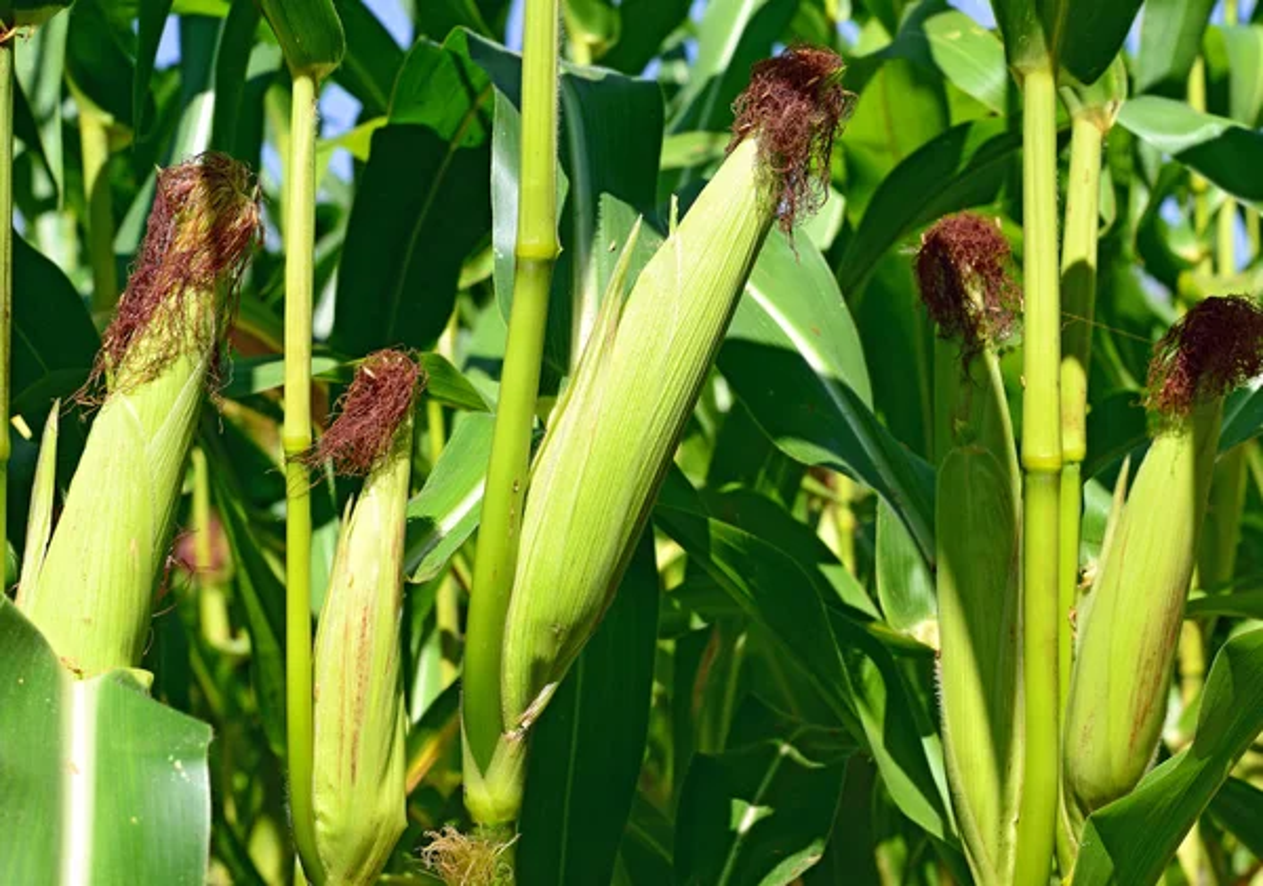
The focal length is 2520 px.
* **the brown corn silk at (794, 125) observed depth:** 92.5 cm
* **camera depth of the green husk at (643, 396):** 90.8 cm
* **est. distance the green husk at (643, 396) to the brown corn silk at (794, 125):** 11.5 cm
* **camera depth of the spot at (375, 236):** 134.2 cm
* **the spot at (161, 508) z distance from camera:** 93.8 cm
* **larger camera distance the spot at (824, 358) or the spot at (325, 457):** the spot at (824, 358)
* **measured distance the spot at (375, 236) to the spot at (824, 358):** 26.0 cm
